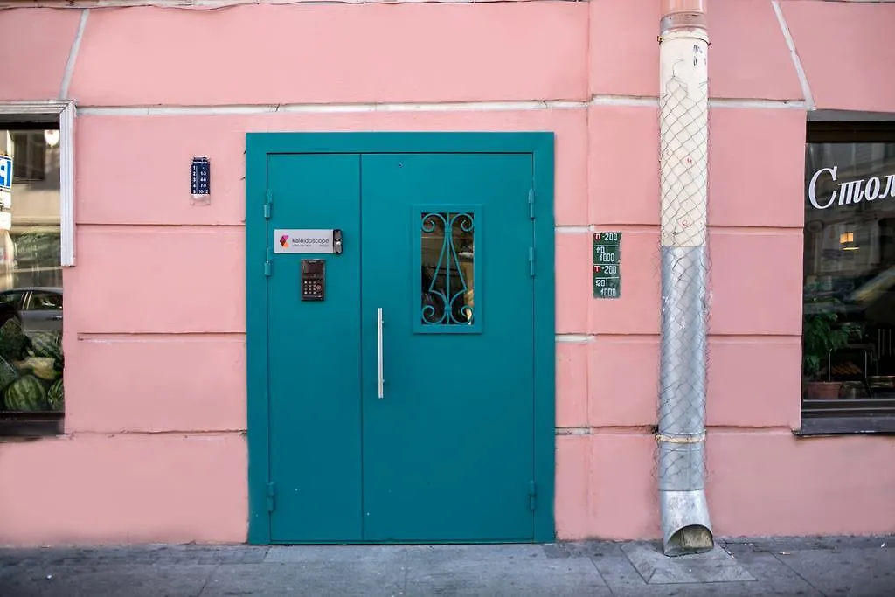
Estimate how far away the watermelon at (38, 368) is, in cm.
447.7
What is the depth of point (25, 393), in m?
4.434
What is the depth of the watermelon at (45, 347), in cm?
448.4
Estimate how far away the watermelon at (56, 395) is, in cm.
441.8
